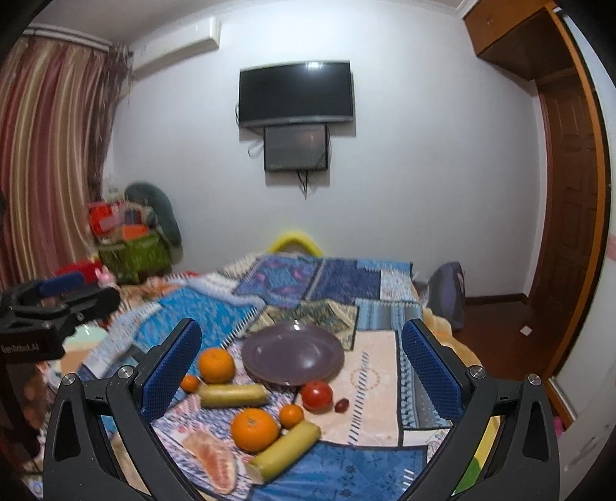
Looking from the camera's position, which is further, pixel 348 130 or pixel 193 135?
pixel 193 135

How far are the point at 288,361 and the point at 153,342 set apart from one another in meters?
0.295

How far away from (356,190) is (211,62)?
145.0 cm

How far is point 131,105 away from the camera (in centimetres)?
138.3

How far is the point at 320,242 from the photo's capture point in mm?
1556

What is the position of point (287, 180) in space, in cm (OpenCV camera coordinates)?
(-8.8, -47.4, 146.3)

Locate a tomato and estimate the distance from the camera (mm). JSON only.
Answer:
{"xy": [317, 395], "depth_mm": 304}

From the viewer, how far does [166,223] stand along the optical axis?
1523 millimetres

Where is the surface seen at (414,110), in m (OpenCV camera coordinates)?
(0.731, -0.935, 1.205)

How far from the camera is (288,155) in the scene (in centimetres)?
133.9

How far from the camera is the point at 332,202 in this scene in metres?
1.468

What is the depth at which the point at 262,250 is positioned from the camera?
1.622 meters

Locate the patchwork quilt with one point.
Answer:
[347, 474]

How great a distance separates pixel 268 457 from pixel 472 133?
6.244ft

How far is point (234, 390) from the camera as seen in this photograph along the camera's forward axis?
31.0cm

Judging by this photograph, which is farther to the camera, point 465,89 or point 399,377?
point 465,89

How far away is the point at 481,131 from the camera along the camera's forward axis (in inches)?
45.40

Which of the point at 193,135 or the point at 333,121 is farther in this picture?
the point at 193,135

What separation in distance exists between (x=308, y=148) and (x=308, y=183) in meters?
0.231
